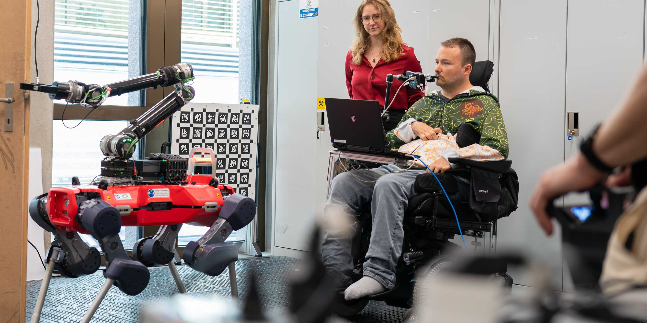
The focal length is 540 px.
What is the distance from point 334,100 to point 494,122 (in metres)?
0.80

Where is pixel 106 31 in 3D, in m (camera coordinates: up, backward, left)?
(0.96, -3.97, 1.61)

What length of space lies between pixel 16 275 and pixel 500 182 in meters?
2.22

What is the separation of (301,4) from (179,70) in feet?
6.17

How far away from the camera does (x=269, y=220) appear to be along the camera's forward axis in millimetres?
4688

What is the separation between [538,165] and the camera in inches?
129

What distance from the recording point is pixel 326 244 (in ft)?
2.80

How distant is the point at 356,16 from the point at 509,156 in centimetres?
131

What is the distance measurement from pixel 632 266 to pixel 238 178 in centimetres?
381

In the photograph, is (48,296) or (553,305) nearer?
(553,305)

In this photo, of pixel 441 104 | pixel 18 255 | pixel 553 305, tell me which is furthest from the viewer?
pixel 441 104

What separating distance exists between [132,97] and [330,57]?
154 cm

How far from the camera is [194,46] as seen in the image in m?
4.34

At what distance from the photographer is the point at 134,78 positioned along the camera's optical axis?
2.61m

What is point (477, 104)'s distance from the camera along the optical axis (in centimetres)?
278

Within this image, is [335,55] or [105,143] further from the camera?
[335,55]

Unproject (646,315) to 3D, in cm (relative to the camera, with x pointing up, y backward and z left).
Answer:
(-13, -45, -27)

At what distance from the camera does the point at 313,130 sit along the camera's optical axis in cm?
423

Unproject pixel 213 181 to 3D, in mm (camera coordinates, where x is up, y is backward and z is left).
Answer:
(-99, -2662, 544)

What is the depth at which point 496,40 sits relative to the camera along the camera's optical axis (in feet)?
11.1

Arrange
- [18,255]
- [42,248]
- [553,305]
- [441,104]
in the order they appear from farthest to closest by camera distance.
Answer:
1. [42,248]
2. [441,104]
3. [18,255]
4. [553,305]

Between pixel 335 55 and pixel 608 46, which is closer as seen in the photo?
pixel 608 46

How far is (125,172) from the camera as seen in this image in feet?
7.89
